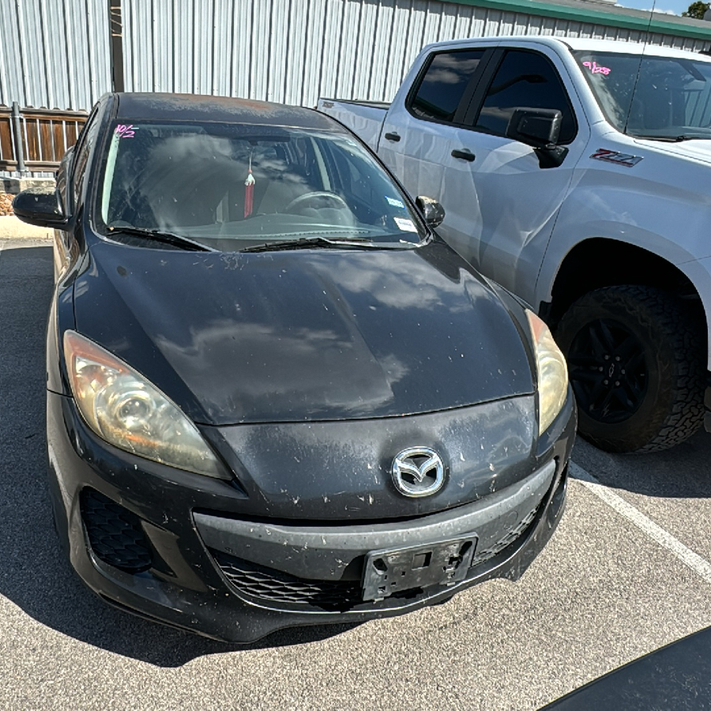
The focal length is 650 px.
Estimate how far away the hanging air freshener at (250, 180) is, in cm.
306.1
